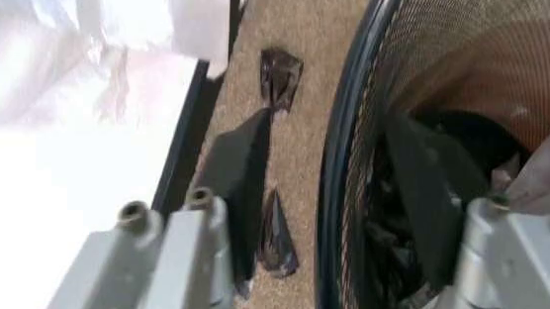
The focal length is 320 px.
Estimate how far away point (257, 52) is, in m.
0.39
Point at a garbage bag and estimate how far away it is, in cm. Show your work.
Location: (281, 68)
Endpoints: (260, 80), (299, 80)
Size in the image = 299 - 260 = 39 px
Real size ≈ 4.6 cm
Depth = focal length × real size / size in the image = 320 × 4.6 / 39 = 37.7 cm
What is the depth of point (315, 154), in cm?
37.6
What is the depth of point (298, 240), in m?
0.37
